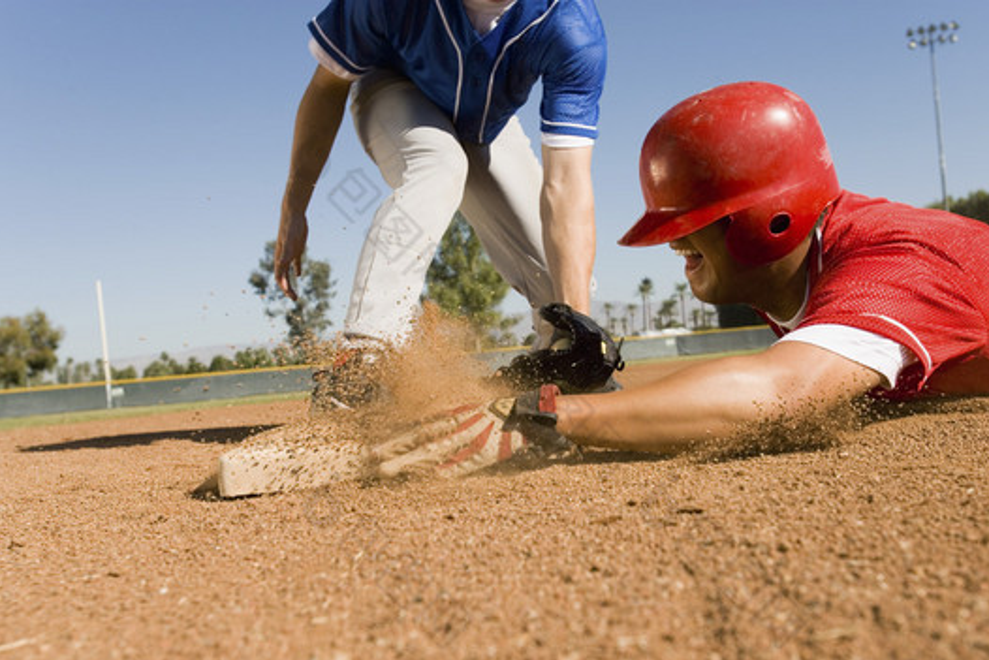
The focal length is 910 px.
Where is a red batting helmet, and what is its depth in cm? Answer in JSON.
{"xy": [736, 172], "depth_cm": 121.7}
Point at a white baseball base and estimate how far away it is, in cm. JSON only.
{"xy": [284, 463], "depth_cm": 116.2}
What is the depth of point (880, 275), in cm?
108.4
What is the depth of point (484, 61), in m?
1.515
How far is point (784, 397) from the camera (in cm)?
102.8
